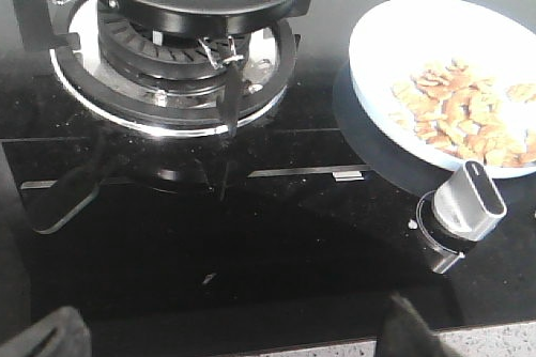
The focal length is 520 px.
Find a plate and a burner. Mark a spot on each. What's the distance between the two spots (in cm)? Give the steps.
Plate: pixel (403, 34), depth ≈ 43.2 cm
Burner: pixel (162, 90), depth ≈ 35.6 cm
Offset across the image ≈ 19.7 cm
Depth offset = 43.2 - 35.6 = 7.6 cm
Total distance = sqrt(offset across the image^2 + depth offset^2) = sqrt(19.7^2 + 7.6^2) = 21.1 cm
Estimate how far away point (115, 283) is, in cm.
29.1
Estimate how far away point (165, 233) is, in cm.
31.3
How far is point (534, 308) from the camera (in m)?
0.32
